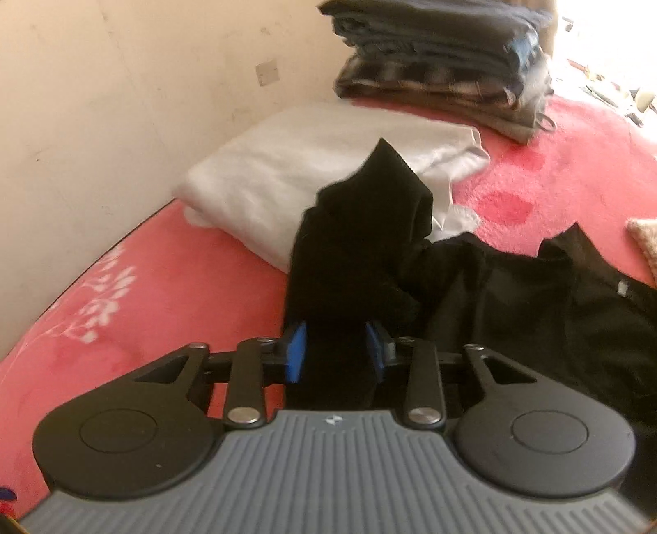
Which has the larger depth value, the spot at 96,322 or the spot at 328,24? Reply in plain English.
Seen from the camera, of the spot at 96,322 and the spot at 328,24 the further one is the spot at 328,24.
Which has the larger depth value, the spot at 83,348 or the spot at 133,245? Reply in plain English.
Seen from the camera, of the spot at 83,348 and the spot at 133,245 the further one is the spot at 133,245.
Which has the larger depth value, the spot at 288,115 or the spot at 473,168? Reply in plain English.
Seen from the camera, of the spot at 288,115 and the spot at 473,168 the further one is the spot at 288,115.
